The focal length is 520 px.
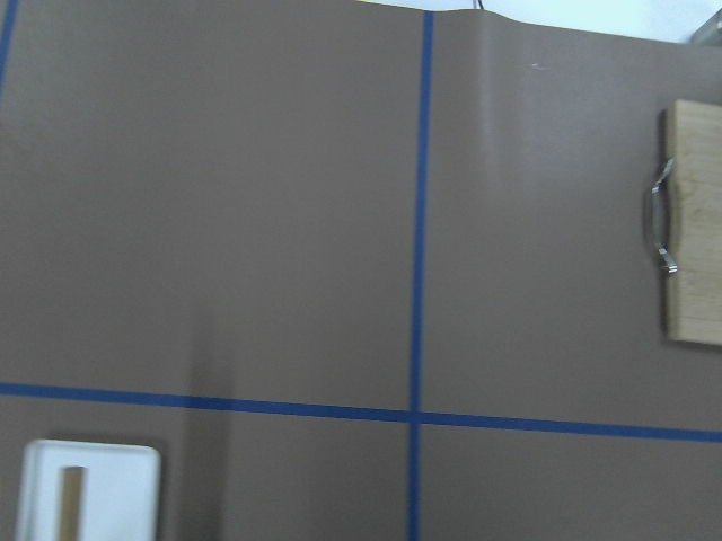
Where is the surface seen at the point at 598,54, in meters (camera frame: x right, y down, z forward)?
(0.241, -0.223, 0.533)

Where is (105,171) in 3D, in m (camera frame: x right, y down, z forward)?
(-0.235, -0.093, 0.481)

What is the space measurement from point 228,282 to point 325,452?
0.17 metres

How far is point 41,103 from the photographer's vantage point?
19.16 inches

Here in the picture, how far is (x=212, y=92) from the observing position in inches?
19.67

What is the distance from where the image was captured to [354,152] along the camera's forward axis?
1.642 feet

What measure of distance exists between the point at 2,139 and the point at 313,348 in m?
0.34

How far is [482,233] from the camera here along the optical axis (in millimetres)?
497

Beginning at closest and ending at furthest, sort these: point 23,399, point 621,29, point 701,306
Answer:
point 23,399 → point 701,306 → point 621,29

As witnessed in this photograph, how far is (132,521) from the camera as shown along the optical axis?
43.5 cm

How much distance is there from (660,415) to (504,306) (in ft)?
0.57

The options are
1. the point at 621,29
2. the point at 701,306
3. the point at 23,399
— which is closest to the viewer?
the point at 23,399

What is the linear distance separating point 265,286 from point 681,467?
0.41 meters

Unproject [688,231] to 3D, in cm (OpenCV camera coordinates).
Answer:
(30.9, -4.0, 49.4)

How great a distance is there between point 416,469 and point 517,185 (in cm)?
28.0

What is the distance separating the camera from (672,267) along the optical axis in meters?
0.49

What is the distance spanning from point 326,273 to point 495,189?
0.595 feet

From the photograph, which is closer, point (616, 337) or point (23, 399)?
point (23, 399)

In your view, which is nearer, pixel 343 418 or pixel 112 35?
pixel 343 418

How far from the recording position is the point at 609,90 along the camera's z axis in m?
0.53

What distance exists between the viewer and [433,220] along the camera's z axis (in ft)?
1.62

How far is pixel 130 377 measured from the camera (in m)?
0.46

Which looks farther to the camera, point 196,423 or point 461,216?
point 461,216
